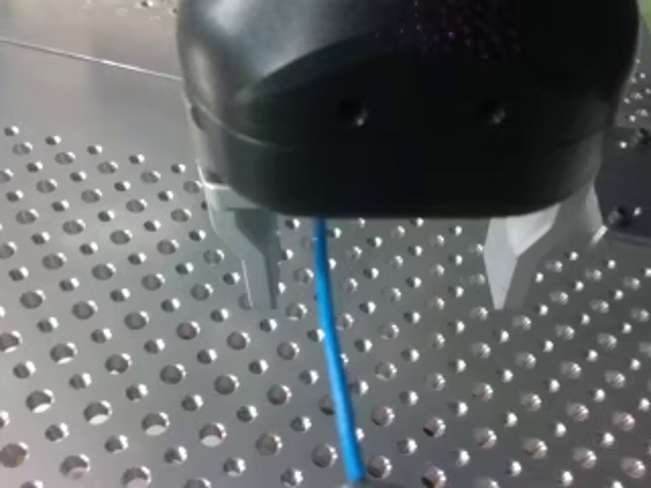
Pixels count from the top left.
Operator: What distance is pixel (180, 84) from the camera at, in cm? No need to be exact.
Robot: 35 cm
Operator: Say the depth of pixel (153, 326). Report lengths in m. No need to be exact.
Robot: 0.24 m
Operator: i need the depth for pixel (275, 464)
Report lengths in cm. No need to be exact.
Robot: 21 cm
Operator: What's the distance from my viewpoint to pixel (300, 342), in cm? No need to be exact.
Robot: 25 cm
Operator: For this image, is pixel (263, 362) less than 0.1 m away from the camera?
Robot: no
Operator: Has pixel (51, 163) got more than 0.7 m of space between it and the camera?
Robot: no
